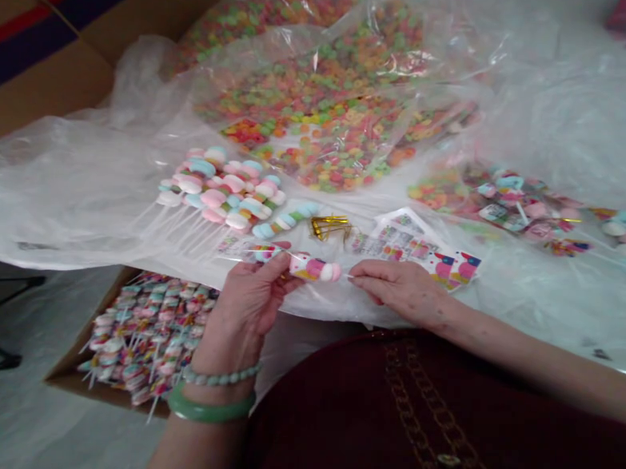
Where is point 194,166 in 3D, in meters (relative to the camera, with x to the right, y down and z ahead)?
(-0.152, -0.118, 0.324)

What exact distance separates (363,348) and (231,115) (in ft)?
1.598

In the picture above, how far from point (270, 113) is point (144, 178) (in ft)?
0.806

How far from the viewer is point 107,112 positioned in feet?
1.122

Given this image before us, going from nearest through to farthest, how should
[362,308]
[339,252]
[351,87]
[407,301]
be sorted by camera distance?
[407,301] → [362,308] → [339,252] → [351,87]

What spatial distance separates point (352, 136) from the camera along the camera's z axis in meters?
0.393

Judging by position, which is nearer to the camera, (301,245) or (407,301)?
(407,301)

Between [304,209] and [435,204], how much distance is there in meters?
0.188

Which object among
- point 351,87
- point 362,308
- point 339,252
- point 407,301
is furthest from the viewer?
point 351,87

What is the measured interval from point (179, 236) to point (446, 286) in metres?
0.365

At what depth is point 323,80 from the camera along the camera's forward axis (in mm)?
404

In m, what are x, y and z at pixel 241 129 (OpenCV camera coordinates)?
(-0.117, -0.228, 0.402)

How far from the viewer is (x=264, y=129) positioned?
413 millimetres

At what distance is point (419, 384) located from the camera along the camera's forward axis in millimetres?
223

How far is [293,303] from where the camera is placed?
33.0 cm

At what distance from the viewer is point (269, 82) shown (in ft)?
1.334

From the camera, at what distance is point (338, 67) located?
39.3 centimetres

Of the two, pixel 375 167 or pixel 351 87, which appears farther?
pixel 351 87

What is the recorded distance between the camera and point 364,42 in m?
0.366

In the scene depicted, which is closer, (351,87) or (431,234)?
(431,234)

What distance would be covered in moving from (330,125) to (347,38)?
0.567ft

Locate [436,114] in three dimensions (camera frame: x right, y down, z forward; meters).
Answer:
(0.192, -0.248, 0.368)

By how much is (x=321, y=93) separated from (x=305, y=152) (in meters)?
0.158
